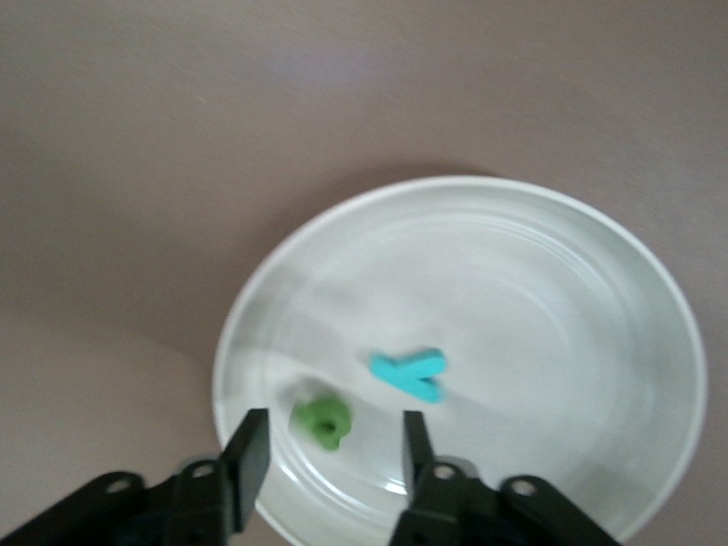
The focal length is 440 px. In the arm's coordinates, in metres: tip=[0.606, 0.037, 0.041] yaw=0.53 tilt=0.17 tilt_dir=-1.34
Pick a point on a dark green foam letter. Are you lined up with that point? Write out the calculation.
Dark green foam letter: pixel (323, 420)
Where the gripper would land: (346, 383)
Error right in the picture ≈ -0.011 m
Error up in the picture ≈ -0.018 m
Picture right, in the arm's axes = (cos(yaw), sin(yaw)) = (cos(0.53), sin(0.53)) = (0.863, 0.506)
Picture up, in the arm's axes = (-sin(yaw), cos(yaw)) = (-0.506, 0.863)
Move = error right × picture right + error up × picture up = -0.011 × (0.863, 0.506) + (-0.018) × (-0.506, 0.863) = (0.000, -0.021) m
New position = tip + move = (0.606, 0.037) + (0.000, -0.021) = (0.606, 0.016) m
Distance to move = √(0.000² + (-0.021)²) = 0.021 m
Lined up (within 0.02 m)? 0.021 ≥ 0.02, so no
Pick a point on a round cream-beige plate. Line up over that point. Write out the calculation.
Round cream-beige plate: pixel (545, 284)
Where the gripper would land: (346, 383)
Error right in the picture ≈ 0.085 m
Error up in the picture ≈ 0.048 m
Picture right, in the arm's axes = (cos(yaw), sin(yaw)) = (cos(0.53), sin(0.53)) = (0.863, 0.506)
Picture up, in the arm's axes = (-sin(yaw), cos(yaw)) = (-0.506, 0.863)
Move = error right × picture right + error up × picture up = 0.085 × (0.863, 0.506) + 0.048 × (-0.506, 0.863) = (0.049, 0.084) m
New position = tip + move = (0.606, 0.037) + (0.049, 0.084) = (0.655, 0.121) m
Distance to move = √(0.049² + 0.084²) = 0.097 m
Lined up before the move (within 0.02 m)? 0.097 ≥ 0.02, so no
